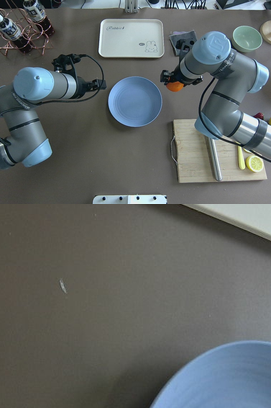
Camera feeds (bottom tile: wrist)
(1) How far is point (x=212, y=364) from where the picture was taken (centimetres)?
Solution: 24.4 centimetres
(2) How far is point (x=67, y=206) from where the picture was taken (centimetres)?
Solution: 26.3 centimetres
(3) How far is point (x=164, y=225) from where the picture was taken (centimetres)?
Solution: 29.4 centimetres
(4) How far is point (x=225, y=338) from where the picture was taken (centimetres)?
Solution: 28.7 centimetres
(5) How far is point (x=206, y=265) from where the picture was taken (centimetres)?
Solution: 30.0 centimetres
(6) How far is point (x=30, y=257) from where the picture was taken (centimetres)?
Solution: 24.1 centimetres
